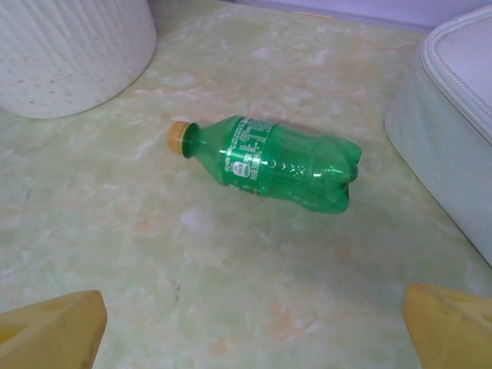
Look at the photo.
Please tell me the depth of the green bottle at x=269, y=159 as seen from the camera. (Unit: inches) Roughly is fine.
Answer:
9 inches.
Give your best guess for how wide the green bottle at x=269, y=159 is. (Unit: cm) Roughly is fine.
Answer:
6 centimeters.
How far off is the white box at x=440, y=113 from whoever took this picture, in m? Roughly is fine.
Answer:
0.21 meters.
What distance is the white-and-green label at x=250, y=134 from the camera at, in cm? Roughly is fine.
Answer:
23 centimeters.
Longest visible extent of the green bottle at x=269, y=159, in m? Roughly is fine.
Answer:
0.16 meters.
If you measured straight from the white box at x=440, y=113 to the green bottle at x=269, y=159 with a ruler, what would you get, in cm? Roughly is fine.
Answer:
13 centimeters.
